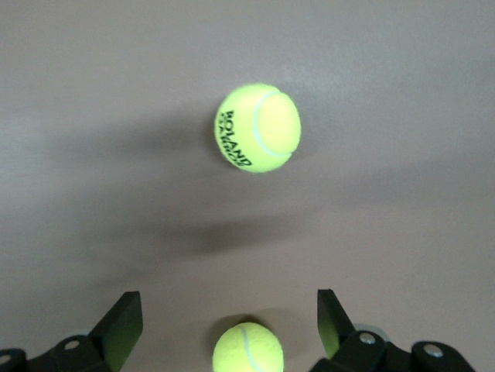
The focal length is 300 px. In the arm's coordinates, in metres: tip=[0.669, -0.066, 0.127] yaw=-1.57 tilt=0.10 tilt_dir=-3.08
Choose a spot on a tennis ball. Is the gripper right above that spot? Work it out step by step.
Tennis ball: at (257, 120)
Where the gripper would land: (235, 222)
Offset right in the picture ≈ 0.019 m
Offset up in the picture ≈ 0.094 m
Picture right, in the arm's axes = (cos(yaw), sin(yaw)) = (cos(-1.57), sin(-1.57)) = (0.001, -1.000)
Picture up, in the arm's axes = (-sin(yaw), cos(yaw)) = (1.000, 0.001)
Move = offset right · picture right + offset up · picture up = 0.019 · (0.001, -1.000) + 0.094 · (1.000, 0.001) = (0.094, -0.019) m
Goal = tip + move = (0.669, -0.066) + (0.094, -0.019) = (0.763, -0.085) m
Length of the move = √(0.094² + (-0.019)²) = 0.096 m
Lined up (within 0.02 m)? 0.096 ≥ 0.02, so no
